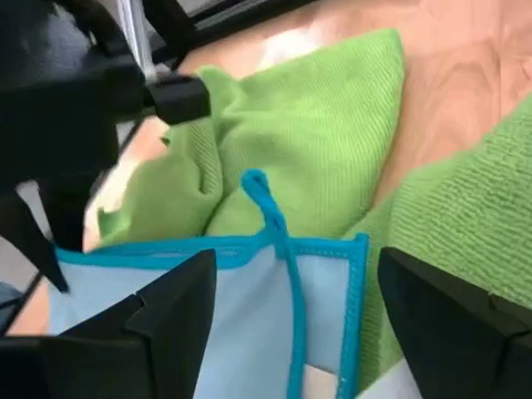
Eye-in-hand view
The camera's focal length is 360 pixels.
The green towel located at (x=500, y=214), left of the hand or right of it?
Right.
